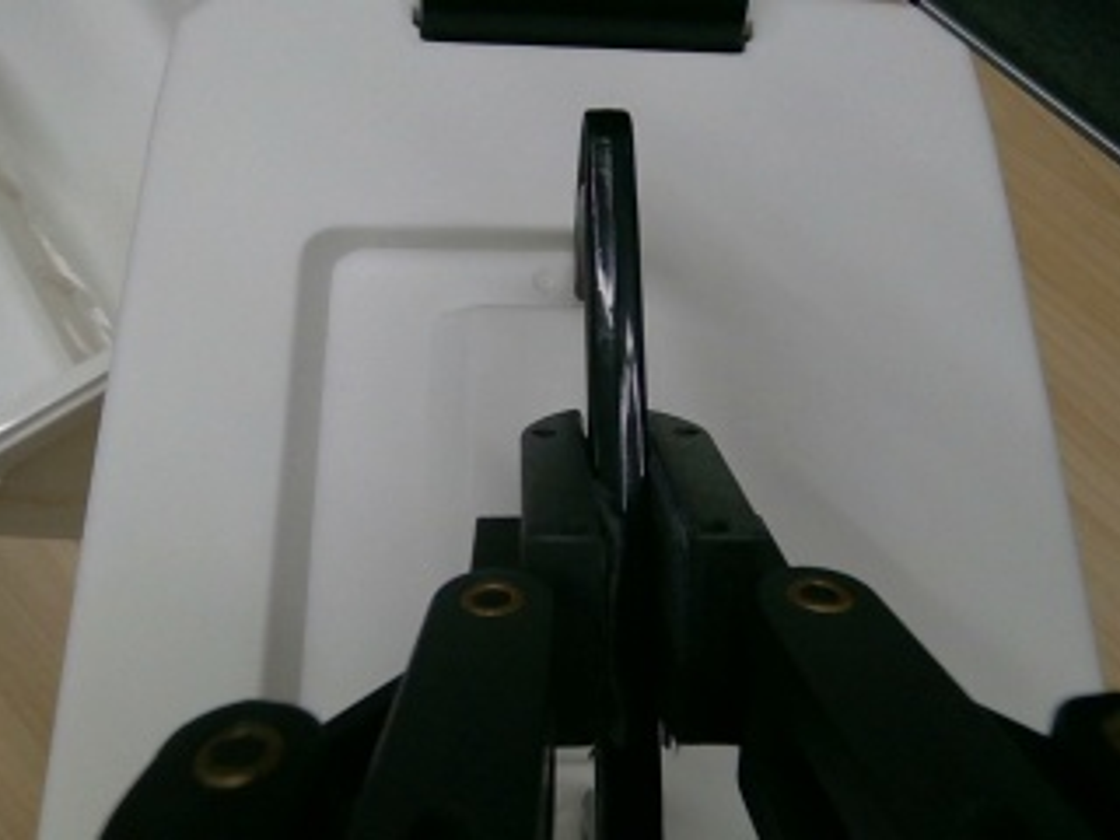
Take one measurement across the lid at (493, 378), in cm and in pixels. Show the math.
Physical span: about 18.3 cm
Endpoints: (104, 425), (1025, 316)
Span in the image = sqrt((1025 - 104)^2 + (425 - 316)^2) = 927 px
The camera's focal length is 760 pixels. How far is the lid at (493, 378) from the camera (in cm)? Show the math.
Distance = focal length * physical span / span in the image = 760 * 18.3 / 927 = 15.0 cm
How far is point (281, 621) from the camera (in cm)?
12.4
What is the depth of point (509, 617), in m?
0.067
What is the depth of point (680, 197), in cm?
16.3
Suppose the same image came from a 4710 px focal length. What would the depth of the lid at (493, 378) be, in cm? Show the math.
Distance = focal length * physical span / span in the image = 4710 * 18.3 / 927 = 93.0 cm
